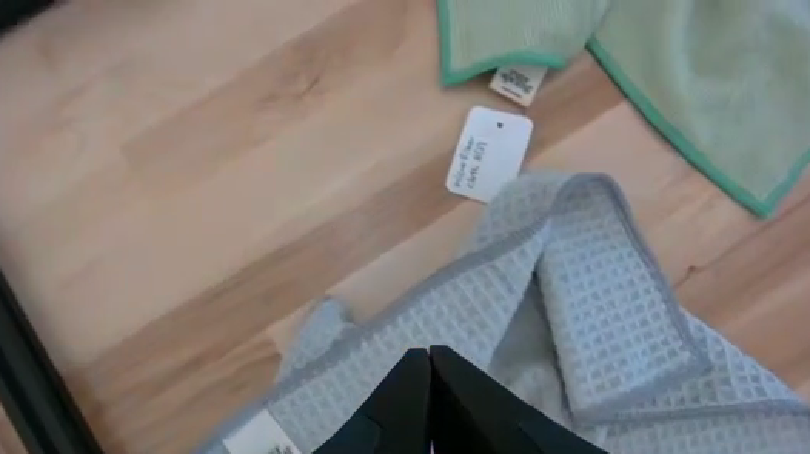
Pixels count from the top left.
Question: Which lies at a smaller distance from the gripper's fingertips, the grey towel at pixel [550, 305] or the lime green towel at pixel [738, 71]?
Answer: The grey towel

Question: Looking at this image, would you say the white tag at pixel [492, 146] sits within 5 inches of the gripper's fingertips in a direct line?
Answer: No

